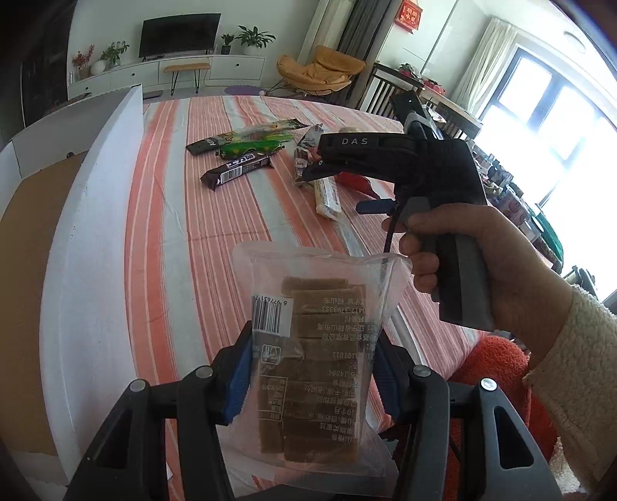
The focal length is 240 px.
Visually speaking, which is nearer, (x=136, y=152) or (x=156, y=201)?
(x=156, y=201)

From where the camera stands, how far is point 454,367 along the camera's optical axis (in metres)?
0.21

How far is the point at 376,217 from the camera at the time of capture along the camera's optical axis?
12.40 inches

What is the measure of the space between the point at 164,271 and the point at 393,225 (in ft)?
0.67

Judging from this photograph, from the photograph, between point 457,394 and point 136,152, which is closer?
point 457,394

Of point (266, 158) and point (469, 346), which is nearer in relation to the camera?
point (469, 346)

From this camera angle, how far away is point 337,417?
0.08m

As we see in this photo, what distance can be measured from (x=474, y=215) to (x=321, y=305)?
118 millimetres

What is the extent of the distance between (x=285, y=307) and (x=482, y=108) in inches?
151.27

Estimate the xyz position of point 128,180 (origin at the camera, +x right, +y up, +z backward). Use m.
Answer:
(-0.223, 0.103, -0.212)

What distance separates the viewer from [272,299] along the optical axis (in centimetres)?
10.6

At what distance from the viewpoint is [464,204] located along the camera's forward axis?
137 mm

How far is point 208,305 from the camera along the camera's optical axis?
0.594 feet

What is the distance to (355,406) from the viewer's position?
86 millimetres

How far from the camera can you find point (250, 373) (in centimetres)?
9.2

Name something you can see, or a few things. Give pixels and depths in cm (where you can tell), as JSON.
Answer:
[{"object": "orange cushion", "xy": [497, 365], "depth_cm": 19.4}, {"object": "cardboard floor", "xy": [27, 215]}, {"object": "white box wall", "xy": [96, 239]}]

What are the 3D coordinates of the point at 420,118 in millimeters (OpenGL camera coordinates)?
(88, 117, -150)

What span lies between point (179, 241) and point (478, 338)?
1.213 feet
